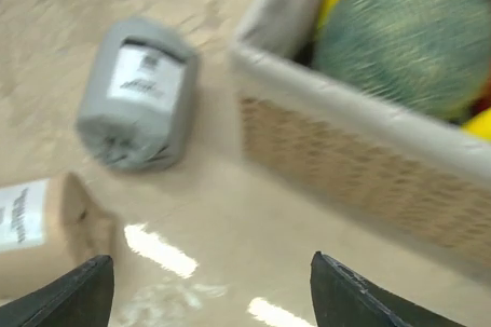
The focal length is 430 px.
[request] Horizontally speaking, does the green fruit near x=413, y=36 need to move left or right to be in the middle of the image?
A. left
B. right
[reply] A. left
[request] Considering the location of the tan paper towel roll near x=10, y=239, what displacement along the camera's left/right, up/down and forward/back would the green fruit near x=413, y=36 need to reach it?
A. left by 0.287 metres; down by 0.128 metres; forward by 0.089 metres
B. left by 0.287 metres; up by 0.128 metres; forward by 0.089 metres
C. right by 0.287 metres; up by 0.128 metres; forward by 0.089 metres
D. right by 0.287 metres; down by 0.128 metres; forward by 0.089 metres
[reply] A. left by 0.287 metres; down by 0.128 metres; forward by 0.089 metres
